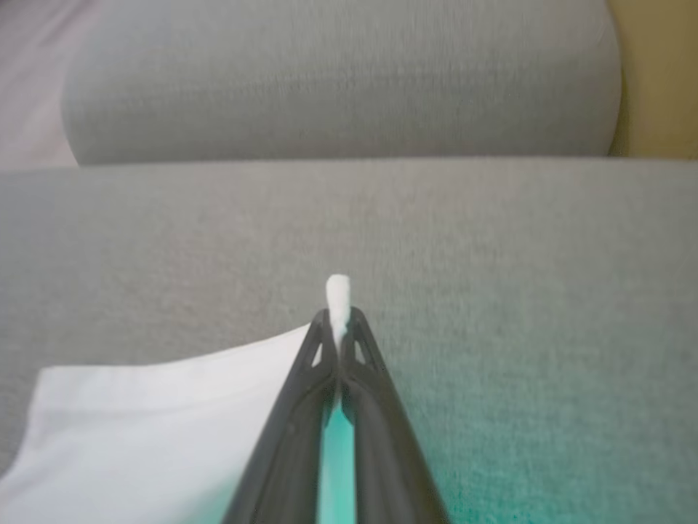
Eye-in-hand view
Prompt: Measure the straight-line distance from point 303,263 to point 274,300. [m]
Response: 0.020

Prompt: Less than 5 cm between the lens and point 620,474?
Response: no

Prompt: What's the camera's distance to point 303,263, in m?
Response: 0.150

